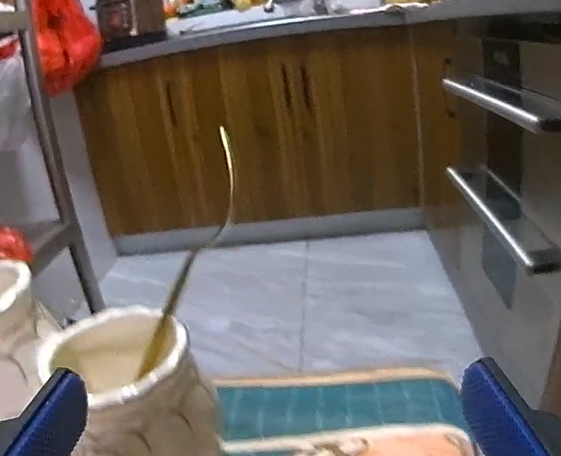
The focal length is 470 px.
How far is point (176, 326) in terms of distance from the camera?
0.758 ft

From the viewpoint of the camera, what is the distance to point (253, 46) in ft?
4.803

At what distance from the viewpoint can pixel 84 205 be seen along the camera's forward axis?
1.645 m

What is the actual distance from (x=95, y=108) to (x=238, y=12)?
79.1 cm

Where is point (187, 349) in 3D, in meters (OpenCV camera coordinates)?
(-0.045, 0.059, 0.218)

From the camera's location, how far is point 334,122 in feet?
5.074

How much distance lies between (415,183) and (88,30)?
4.070ft

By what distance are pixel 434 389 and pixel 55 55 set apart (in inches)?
54.64

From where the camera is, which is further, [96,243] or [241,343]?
[96,243]

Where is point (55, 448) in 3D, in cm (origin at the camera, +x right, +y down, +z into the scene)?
(-4.9, 4.8, 8.6)

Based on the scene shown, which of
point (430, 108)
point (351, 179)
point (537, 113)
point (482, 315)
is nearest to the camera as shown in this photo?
point (537, 113)

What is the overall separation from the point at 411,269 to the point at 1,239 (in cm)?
117.4

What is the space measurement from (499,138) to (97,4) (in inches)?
58.78

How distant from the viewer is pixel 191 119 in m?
1.575

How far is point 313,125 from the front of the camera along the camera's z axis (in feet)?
5.106

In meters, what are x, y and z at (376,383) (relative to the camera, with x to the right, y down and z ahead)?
(0.066, 0.106, 0.304)

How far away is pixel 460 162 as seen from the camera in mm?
1076

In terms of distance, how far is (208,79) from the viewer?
1518 mm

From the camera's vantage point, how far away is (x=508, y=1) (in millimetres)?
569

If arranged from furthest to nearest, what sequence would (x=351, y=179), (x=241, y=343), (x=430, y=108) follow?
(x=351, y=179)
(x=430, y=108)
(x=241, y=343)

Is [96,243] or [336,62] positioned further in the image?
[96,243]

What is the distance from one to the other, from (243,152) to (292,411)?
4.543 ft

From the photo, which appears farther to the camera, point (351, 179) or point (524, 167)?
point (351, 179)
